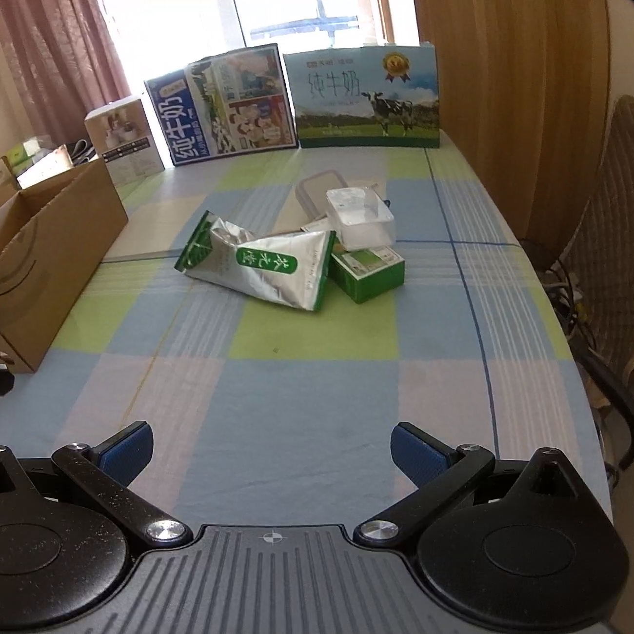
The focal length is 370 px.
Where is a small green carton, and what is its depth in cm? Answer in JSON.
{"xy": [366, 273], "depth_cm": 31.8}
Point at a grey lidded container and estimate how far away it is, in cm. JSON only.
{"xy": [317, 188], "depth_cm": 41.6}
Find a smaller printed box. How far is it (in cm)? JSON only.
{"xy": [126, 141], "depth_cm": 65.6}
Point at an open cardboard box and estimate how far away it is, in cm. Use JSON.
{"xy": [28, 254], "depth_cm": 35.2}
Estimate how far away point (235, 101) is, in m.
0.595
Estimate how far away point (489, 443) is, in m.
0.215
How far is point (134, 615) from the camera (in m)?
0.036
